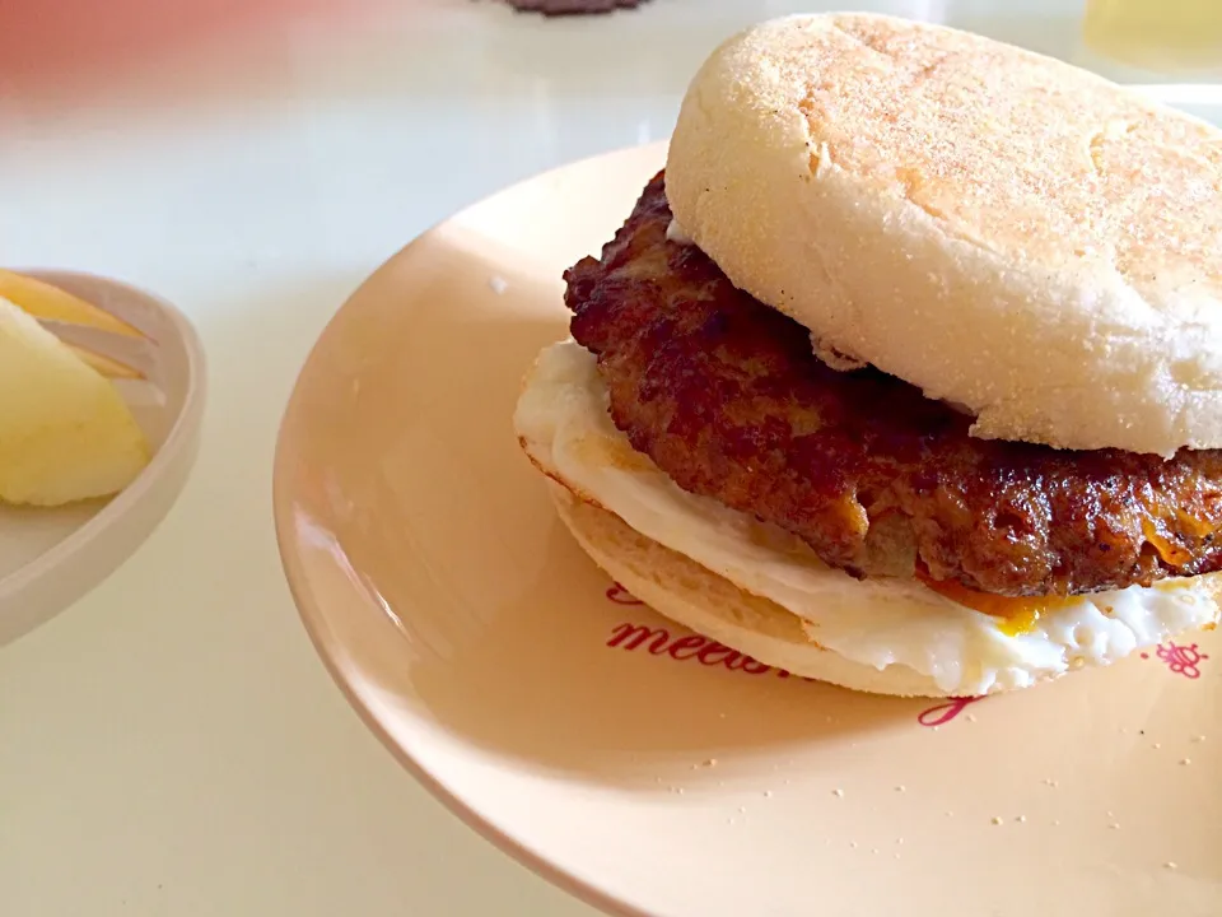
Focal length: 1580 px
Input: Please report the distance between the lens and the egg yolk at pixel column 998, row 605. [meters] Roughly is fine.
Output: 0.23 m.
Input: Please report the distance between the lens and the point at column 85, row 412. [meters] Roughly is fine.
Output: 0.27 m.
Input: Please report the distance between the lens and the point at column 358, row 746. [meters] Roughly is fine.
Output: 0.25 m.
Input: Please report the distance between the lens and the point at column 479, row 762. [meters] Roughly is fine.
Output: 0.22 m.
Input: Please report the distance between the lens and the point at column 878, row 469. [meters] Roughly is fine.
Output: 0.21 m.
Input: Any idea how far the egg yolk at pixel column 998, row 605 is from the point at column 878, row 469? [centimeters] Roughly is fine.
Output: 3 cm.
